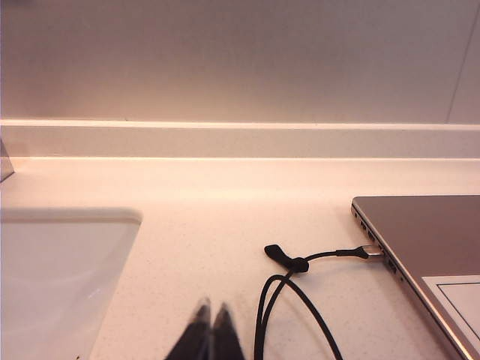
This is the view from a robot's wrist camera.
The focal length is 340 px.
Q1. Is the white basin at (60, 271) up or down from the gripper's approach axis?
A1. down

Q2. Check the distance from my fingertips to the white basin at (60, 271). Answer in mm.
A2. 247

